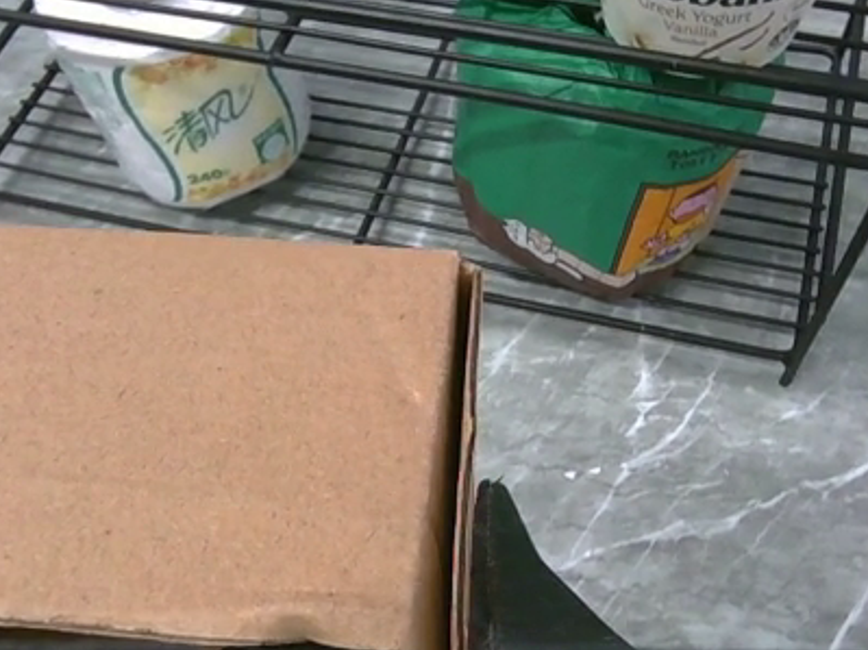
Relative to my fingers, the box at column 192, row 440 is on my left.
Lining my fingers up with the black base rail takes a sideways move of 40 mm to the left.
The approach-axis offset between the TCP and the black base rail is 195 mm.
